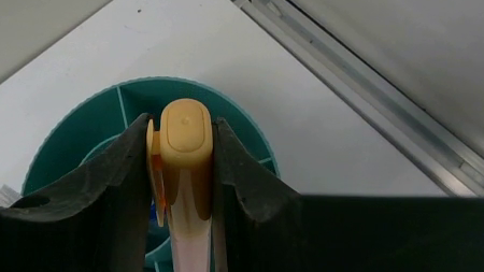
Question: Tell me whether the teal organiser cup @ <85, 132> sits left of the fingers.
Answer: Yes

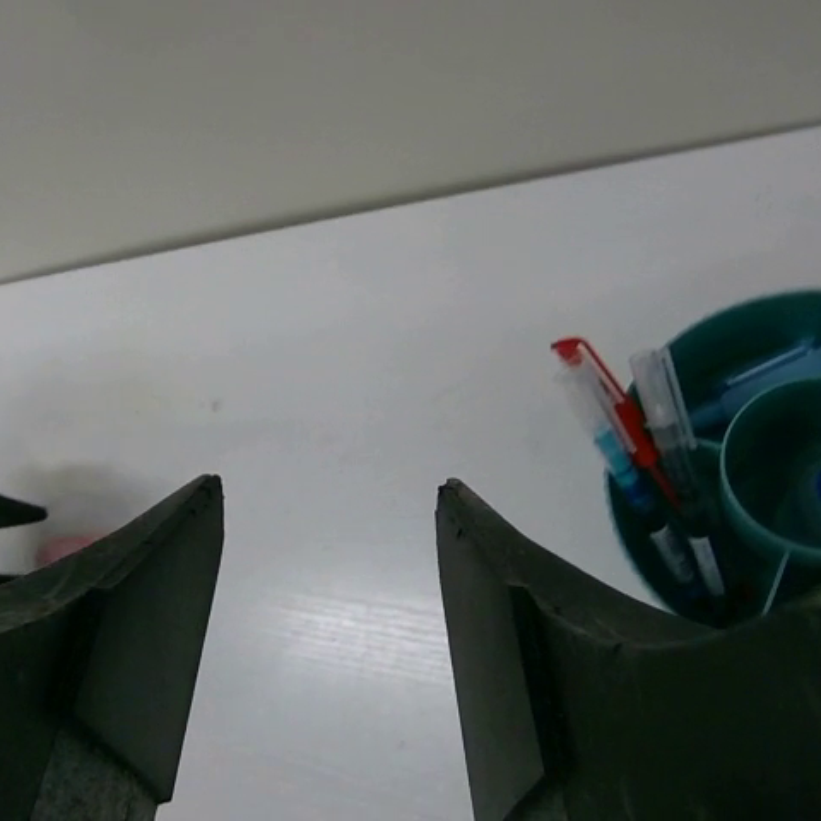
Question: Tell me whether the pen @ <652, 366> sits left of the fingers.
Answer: No

